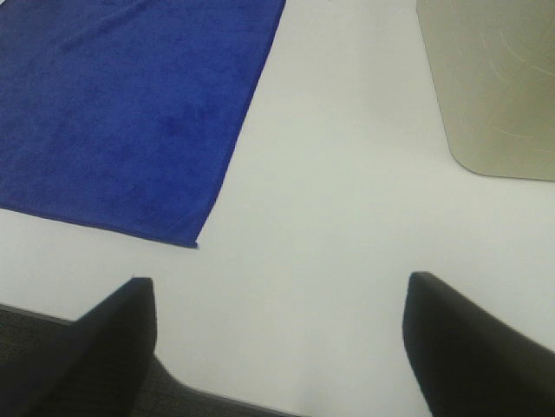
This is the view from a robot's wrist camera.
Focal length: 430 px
Which one is closer to the lens, the surface at 150,117 or the surface at 276,295, in this image? Answer in JSON.
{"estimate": "surface at 276,295"}

Which one is closer up, the surface at 232,56 or the surface at 133,218? Answer in JSON.
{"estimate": "surface at 133,218"}

What's the range from the camera to the surface at 2,216 (inches)? A rough figure will do. Answer in JSON.
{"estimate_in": 15}

I want to know how far the surface at 2,216 is from the surface at 133,218. Answer in inches. A rough figure will do. Answer in JSON.
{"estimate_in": 5}

distance camera the surface at 7,264
Answer in inches. A rough figure will do. Answer in JSON.
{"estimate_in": 14}

Estimate the distance from the camera to the surface at 454,200. Answer in inches. A rough figure will do. Answer in JSON.
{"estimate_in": 16}

How far apart, point to point, are the surface at 7,264 and the surface at 276,295 (inches)? A rough figure will do. Answer in JSON.
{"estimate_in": 9}

